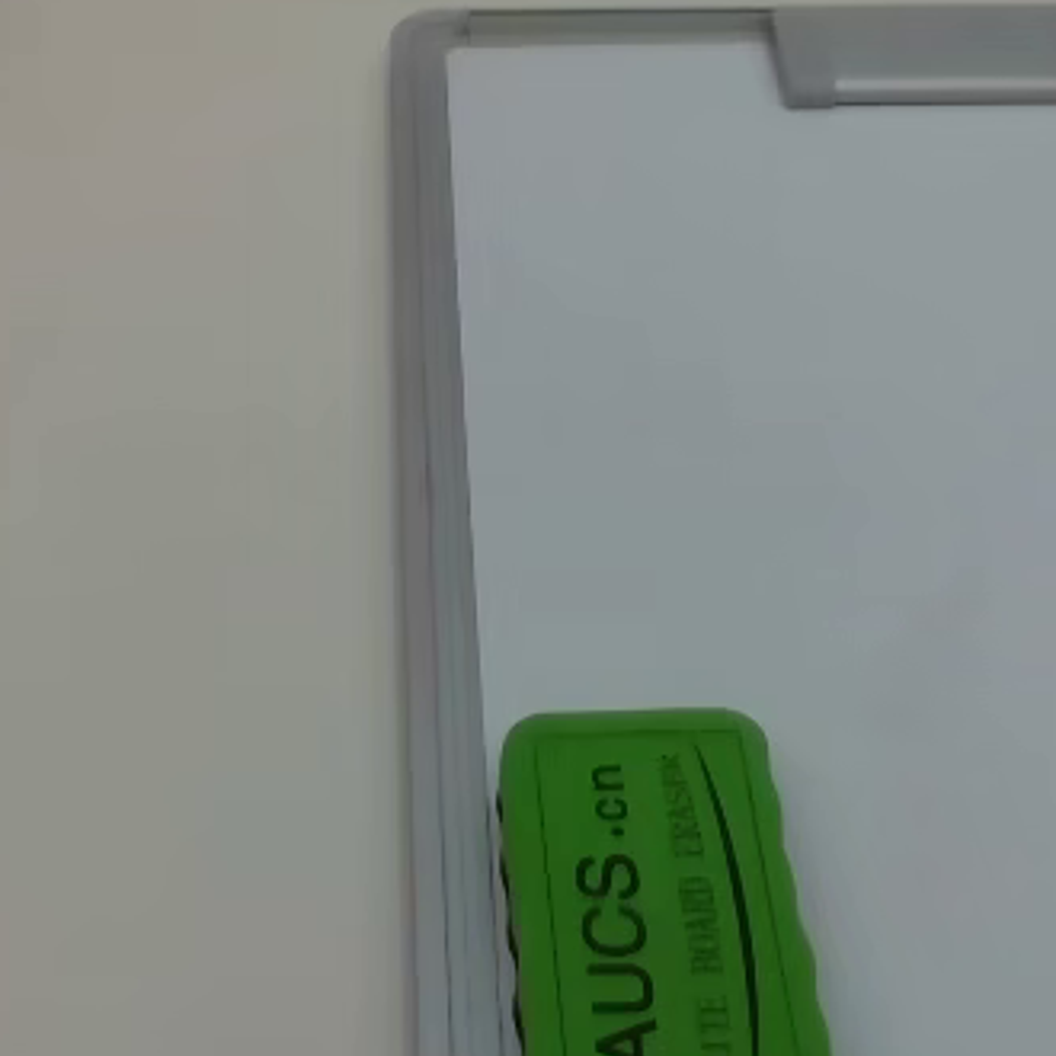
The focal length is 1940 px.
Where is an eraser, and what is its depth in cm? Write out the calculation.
Pixel: (670, 1022)
Edge pixels: (519, 975), (809, 950)
Size in pixels = √((809 − 519)² + (975 − 950)²) = 291 px
True size ≈ 4.9 cm
Depth = focal length × true size / size in pixels = 1940 × 4.9 / 291 = 32.7 cm
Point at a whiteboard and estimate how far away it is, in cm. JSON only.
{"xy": [891, 430], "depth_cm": 45.1}
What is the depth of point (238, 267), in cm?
48.5
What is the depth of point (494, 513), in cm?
43.2
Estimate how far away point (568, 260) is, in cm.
48.9
